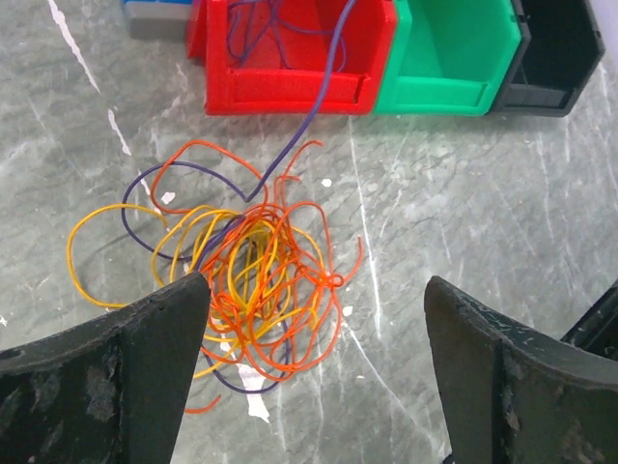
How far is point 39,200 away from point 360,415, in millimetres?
Somewhere around 237 mm.

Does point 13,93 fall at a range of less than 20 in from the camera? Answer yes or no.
yes

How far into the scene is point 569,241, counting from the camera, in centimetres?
Depth: 41.1 cm.

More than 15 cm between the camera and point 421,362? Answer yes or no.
yes

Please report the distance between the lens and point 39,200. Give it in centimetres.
Maybe 23.6 cm.

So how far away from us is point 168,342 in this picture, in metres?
Maybe 0.116 m.

